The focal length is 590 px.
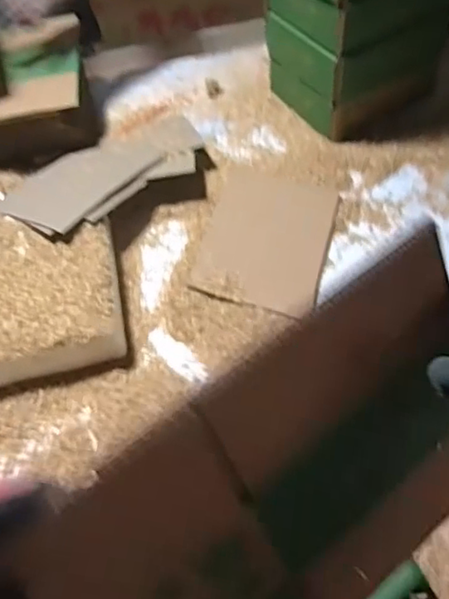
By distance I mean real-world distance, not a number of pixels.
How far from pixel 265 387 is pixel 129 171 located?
68.0cm

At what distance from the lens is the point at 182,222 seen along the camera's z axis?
3.126 feet

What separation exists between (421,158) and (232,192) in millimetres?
336

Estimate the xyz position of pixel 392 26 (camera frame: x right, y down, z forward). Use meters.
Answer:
(0.266, -0.431, 0.861)

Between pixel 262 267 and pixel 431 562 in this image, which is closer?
pixel 431 562

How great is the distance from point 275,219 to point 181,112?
0.340 meters

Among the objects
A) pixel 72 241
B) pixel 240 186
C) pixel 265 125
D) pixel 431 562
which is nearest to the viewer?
pixel 431 562

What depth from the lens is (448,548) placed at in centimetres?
67.6

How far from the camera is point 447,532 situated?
0.683 meters

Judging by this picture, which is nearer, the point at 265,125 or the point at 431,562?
the point at 431,562

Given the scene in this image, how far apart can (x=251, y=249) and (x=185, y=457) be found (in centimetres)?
59.0

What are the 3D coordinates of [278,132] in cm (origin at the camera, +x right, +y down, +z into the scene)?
(10.1, -31.6, 105.8)

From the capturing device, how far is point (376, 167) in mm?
987

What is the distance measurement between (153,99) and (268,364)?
92.7 centimetres

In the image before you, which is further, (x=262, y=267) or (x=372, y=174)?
(x=372, y=174)

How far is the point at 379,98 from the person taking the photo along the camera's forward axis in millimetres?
969

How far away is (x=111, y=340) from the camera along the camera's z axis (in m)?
0.798

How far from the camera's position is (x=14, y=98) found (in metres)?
0.949

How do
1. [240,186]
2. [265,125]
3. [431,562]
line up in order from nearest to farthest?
[431,562], [240,186], [265,125]

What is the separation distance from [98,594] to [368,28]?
79.7 centimetres

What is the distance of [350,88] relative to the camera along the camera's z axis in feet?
3.021

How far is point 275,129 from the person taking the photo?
3.495 feet

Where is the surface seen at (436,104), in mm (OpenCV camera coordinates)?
(401, -371, 1061)
